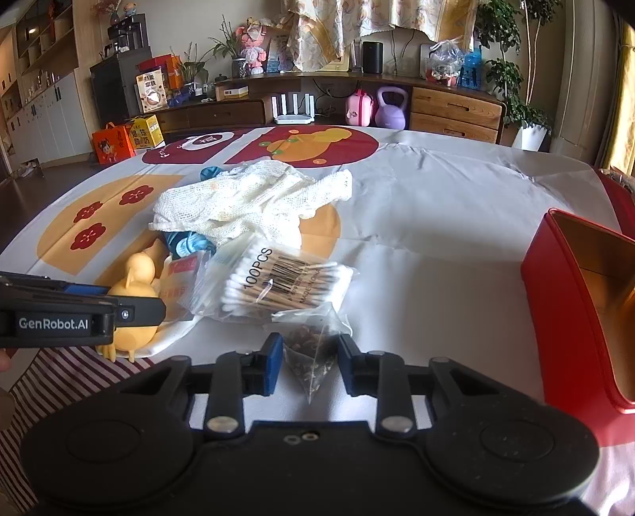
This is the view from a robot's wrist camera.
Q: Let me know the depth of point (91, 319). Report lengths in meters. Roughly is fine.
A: approximately 0.10 m
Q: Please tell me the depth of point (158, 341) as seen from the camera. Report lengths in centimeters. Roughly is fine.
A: approximately 18 cm
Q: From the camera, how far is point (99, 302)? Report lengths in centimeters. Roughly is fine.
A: approximately 11 cm
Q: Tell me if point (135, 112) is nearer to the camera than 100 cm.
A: no
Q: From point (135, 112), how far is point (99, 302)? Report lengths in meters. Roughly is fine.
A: approximately 2.45 m
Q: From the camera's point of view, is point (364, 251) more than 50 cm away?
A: no
